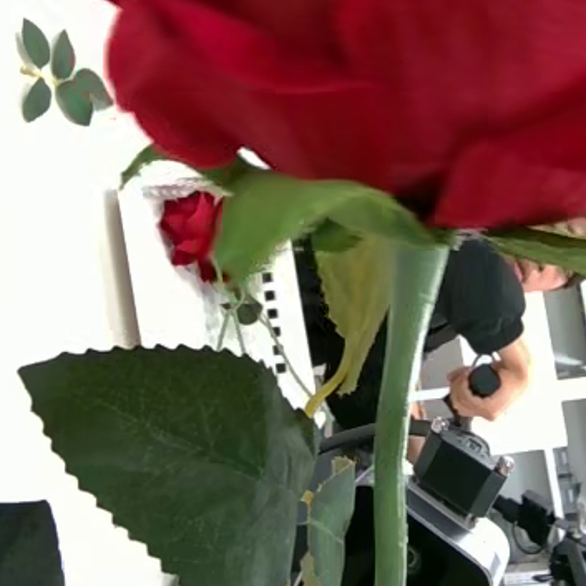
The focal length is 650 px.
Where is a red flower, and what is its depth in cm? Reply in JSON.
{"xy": [190, 228], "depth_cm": 73.9}
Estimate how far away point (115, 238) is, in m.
0.665
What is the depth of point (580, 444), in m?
4.630
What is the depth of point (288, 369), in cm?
89.0
